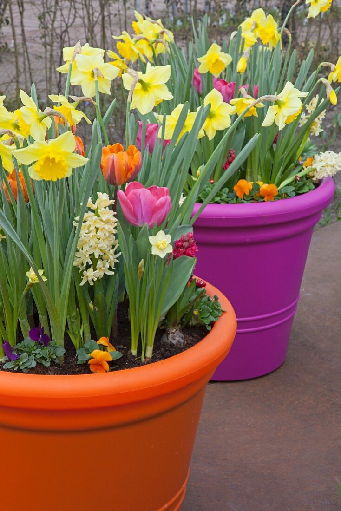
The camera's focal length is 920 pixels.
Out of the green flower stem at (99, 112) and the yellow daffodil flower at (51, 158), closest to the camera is the yellow daffodil flower.
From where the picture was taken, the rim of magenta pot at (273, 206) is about 1.8 metres away.
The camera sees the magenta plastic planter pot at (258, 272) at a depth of 1.8 metres.
